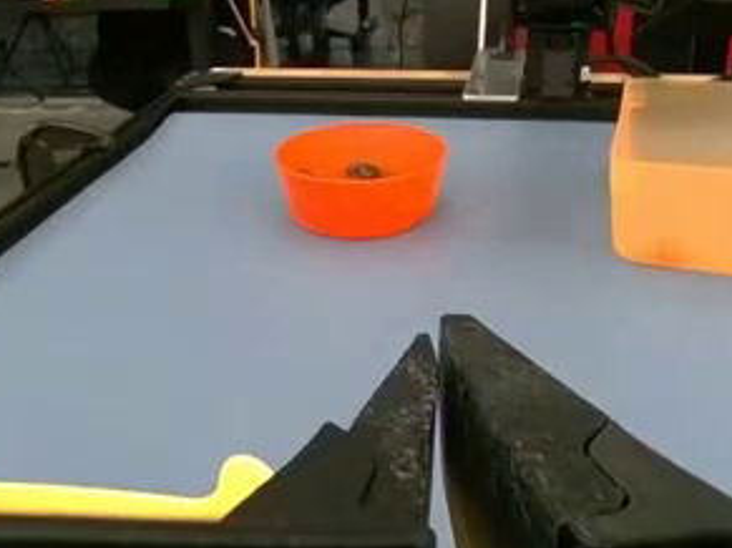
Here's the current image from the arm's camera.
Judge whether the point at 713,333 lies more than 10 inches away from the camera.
yes
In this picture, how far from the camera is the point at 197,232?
21.6 inches
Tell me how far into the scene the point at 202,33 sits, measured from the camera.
88.1 inches
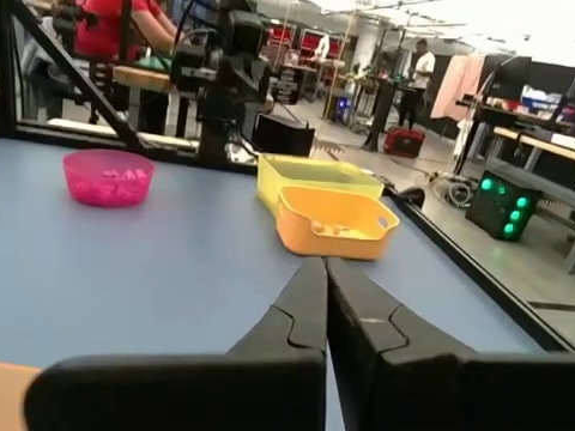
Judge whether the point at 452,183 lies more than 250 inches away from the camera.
no
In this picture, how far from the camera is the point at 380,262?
20.4 inches
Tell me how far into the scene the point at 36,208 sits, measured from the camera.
17.7 inches
